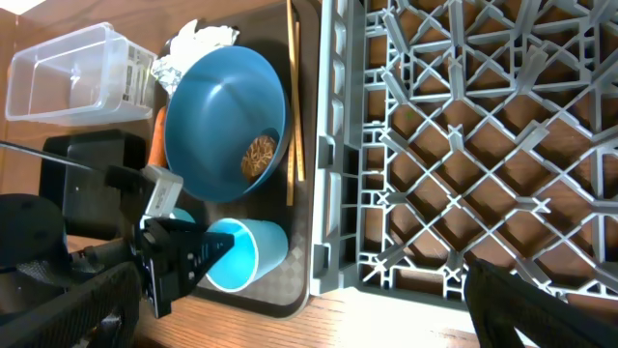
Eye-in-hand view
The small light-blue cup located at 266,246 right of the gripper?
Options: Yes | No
No
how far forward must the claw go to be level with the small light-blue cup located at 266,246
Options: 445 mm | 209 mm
209 mm
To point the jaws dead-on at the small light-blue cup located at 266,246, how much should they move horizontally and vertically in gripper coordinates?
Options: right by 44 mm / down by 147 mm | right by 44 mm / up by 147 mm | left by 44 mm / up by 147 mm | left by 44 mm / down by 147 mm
left by 44 mm / down by 147 mm
